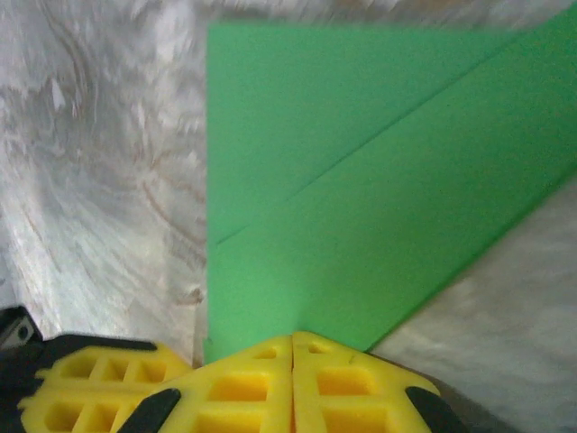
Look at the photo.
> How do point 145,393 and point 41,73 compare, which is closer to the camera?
point 145,393
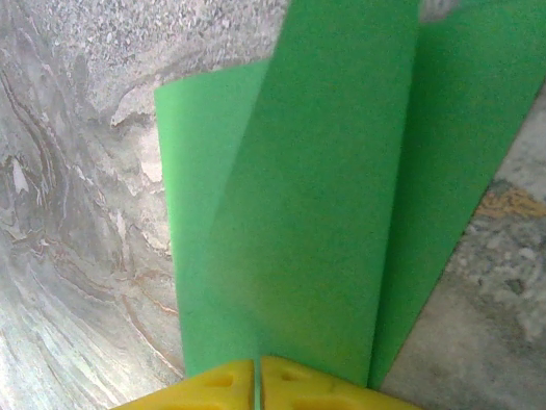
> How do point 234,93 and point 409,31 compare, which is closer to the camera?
point 409,31
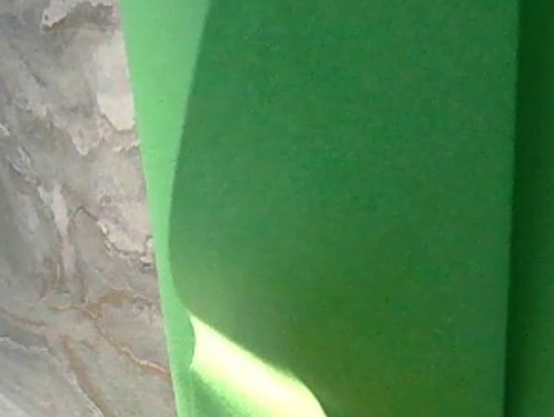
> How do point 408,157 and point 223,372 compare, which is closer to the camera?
point 408,157
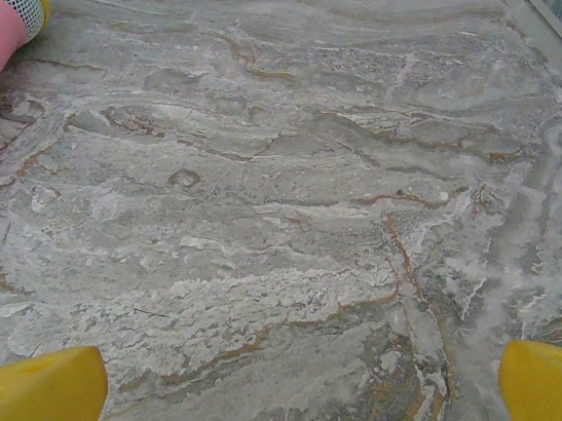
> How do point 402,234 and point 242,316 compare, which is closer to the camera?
point 242,316
